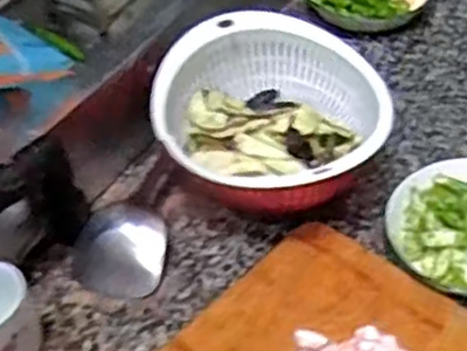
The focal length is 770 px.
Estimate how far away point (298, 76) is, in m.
0.775
